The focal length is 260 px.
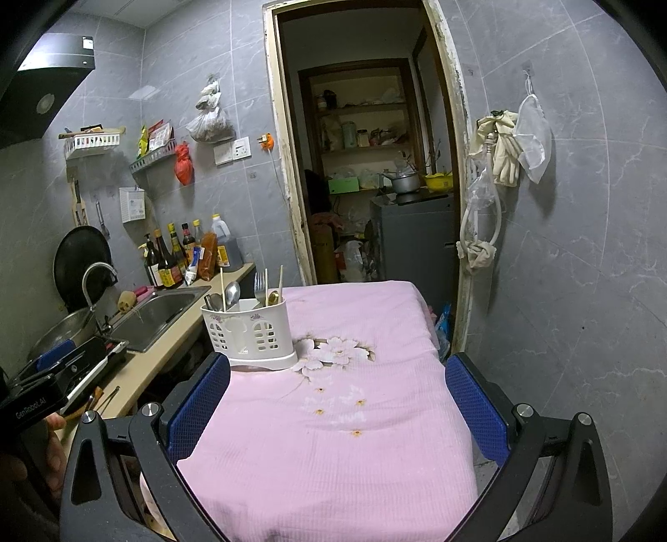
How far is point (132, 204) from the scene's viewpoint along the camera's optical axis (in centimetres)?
83.5

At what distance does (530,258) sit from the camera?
0.666 meters

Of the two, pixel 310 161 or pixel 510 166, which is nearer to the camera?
pixel 510 166

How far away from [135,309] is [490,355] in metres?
1.593

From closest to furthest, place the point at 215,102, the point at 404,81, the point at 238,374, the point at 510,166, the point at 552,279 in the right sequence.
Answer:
1. the point at 238,374
2. the point at 552,279
3. the point at 510,166
4. the point at 215,102
5. the point at 404,81

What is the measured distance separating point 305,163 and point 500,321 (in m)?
1.888

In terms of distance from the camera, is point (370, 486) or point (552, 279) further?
point (552, 279)

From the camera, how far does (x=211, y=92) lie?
743 mm

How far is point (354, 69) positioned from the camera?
1643 mm

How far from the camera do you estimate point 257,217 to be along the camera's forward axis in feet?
3.373

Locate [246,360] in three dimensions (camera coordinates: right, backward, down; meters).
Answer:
(-0.176, -0.468, 0.155)

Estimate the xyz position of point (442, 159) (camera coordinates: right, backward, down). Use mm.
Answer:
(737, -1516, -843)

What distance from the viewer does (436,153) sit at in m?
1.667

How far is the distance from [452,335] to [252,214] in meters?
1.169

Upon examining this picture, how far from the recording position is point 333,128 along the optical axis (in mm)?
1956

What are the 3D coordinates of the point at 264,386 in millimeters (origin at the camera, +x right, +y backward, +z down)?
(-131, -435, 194)

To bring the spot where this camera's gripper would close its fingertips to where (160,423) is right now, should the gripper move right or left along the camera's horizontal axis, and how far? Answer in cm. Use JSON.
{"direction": "left", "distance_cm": 5.8}

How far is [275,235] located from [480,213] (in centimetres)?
85.4

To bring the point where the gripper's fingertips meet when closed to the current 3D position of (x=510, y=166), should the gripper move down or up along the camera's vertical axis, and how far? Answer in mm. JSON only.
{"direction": "up", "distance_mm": 415}

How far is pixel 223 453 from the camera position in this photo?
0.964 ft

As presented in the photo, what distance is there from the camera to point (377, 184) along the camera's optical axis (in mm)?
2075

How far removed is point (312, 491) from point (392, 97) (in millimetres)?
2433

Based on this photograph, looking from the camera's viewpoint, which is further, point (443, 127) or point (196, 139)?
point (443, 127)

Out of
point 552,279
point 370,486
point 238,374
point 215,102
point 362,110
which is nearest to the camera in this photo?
point 370,486

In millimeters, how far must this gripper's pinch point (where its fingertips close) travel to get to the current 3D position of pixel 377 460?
252

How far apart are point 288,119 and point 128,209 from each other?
797 millimetres

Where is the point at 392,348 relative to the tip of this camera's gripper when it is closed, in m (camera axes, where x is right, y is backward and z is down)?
(0.112, -0.367, 0.098)
